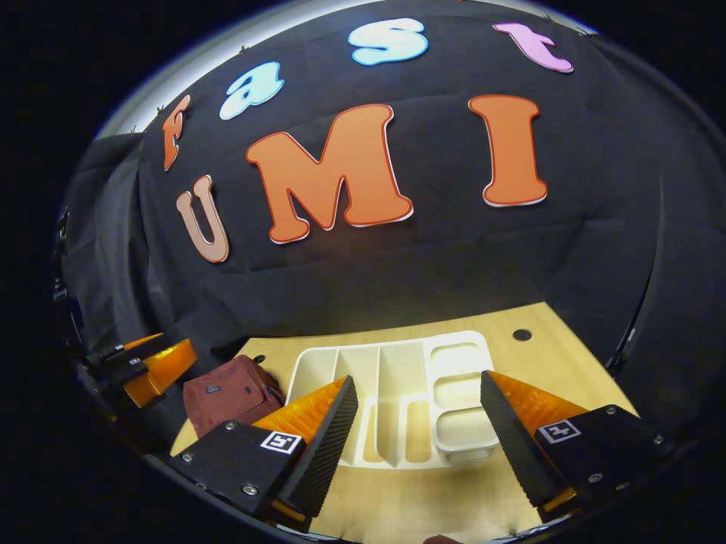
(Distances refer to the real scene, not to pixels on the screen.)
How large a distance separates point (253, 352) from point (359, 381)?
0.52 meters

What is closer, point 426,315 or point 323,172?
point 323,172

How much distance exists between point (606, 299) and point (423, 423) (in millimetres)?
721

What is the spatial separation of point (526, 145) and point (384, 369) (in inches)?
23.14

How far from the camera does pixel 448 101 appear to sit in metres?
0.36

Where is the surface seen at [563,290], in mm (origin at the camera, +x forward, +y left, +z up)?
(521, -565, -58)

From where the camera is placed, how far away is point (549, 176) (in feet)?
1.26

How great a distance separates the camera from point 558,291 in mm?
528

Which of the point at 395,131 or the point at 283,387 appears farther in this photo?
the point at 283,387

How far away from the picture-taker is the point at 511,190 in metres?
0.42

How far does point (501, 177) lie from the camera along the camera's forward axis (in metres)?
0.41

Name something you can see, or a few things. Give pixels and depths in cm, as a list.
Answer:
- bag (231, 393): 44.1 cm
- shelf (405, 378): 41.2 cm

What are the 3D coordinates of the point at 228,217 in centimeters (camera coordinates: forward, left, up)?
(58.3, 37.5, 16.6)

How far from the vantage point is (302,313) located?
70.8cm

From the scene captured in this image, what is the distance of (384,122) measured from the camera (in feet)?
1.34

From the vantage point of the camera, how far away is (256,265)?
64.3cm

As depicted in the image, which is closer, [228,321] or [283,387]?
[283,387]

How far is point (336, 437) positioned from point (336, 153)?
1.712 feet
